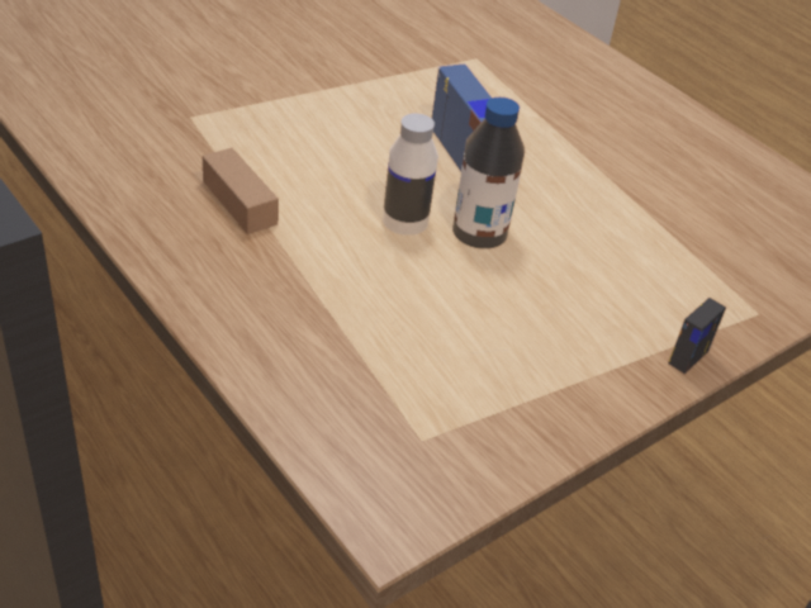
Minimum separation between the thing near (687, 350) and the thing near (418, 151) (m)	0.265
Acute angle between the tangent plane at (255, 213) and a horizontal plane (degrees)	89
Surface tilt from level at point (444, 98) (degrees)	90
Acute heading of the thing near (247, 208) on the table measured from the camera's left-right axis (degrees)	56
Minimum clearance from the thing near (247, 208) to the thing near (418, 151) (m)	0.101
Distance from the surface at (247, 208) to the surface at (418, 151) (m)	0.166
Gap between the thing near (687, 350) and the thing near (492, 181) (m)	0.200
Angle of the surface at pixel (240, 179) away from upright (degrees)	90
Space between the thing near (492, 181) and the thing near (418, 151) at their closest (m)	0.023
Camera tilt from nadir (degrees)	48
